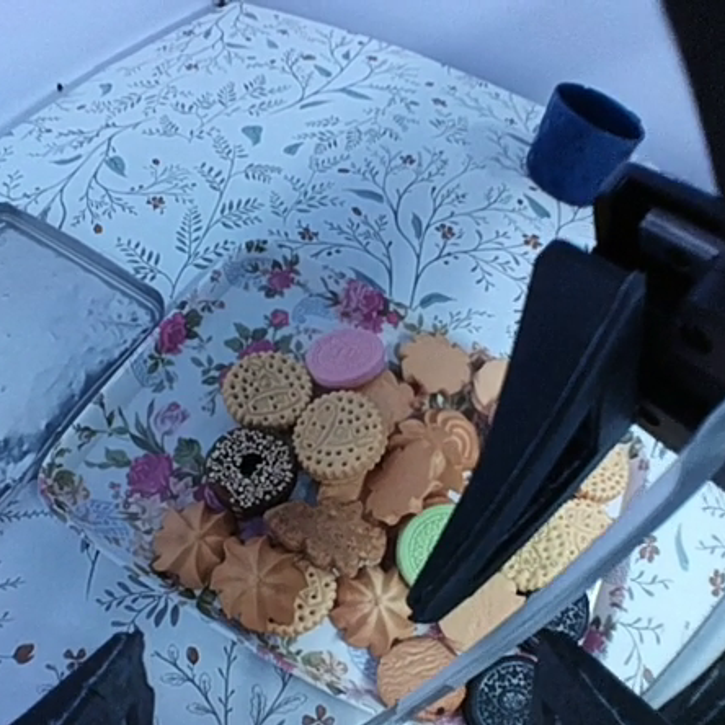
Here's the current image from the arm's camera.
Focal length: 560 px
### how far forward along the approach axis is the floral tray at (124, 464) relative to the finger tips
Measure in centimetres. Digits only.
16.2

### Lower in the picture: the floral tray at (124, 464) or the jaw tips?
the jaw tips

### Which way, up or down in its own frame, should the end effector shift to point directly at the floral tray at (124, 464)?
down

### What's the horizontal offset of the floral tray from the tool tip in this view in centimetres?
11.1 to the left

